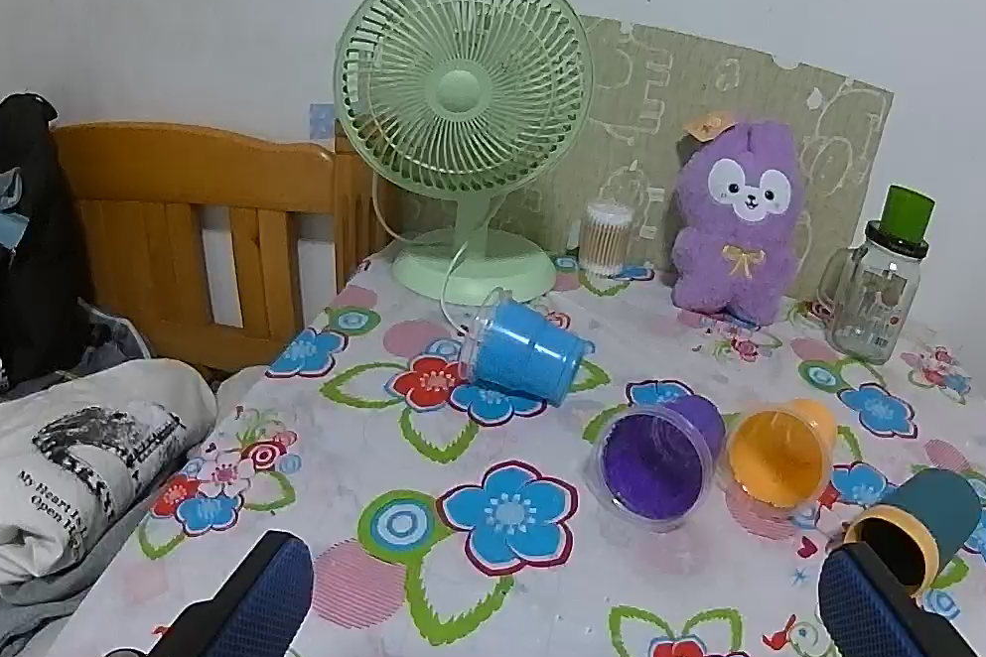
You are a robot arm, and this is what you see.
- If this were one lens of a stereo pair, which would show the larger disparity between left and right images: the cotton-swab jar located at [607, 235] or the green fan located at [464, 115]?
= the green fan
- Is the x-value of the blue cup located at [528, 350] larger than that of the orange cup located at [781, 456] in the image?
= no
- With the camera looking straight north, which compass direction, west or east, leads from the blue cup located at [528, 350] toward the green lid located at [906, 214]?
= east
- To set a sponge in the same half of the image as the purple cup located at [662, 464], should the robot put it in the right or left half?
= right
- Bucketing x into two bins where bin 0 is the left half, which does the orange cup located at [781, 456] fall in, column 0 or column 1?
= column 1
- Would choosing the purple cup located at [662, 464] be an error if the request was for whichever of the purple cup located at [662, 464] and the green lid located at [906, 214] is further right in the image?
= yes
